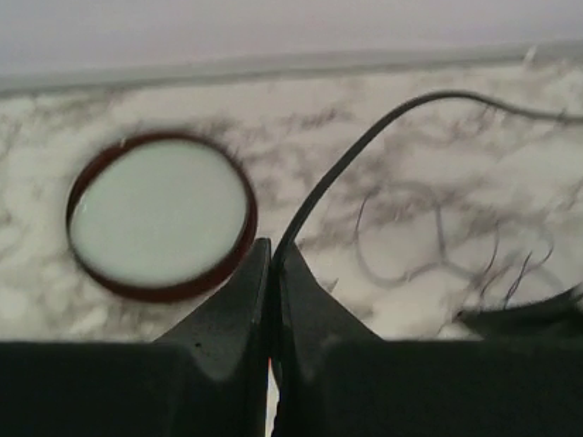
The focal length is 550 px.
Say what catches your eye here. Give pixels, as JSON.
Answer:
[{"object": "wires", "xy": [438, 95]}]

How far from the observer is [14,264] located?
1.909 feet

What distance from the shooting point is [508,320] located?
420 millimetres

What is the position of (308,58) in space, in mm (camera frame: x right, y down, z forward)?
(23, -218, 740)

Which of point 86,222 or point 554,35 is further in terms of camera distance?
point 554,35

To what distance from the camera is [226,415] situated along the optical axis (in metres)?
0.051

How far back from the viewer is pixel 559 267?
2.213 ft

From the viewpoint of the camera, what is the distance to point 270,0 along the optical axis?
645 millimetres

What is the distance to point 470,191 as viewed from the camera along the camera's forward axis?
69.7cm

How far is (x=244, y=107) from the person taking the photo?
2.274ft

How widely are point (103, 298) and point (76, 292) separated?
0.094 feet

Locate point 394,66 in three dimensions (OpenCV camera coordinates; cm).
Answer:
(14.3, -21.1, 75.8)

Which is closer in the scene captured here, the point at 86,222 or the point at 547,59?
the point at 86,222

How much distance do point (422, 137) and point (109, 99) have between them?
40.0 centimetres

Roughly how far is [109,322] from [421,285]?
34.4 cm

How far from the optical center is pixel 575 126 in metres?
0.759

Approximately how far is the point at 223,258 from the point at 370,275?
0.555ft

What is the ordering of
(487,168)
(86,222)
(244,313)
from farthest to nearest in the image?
(487,168)
(86,222)
(244,313)
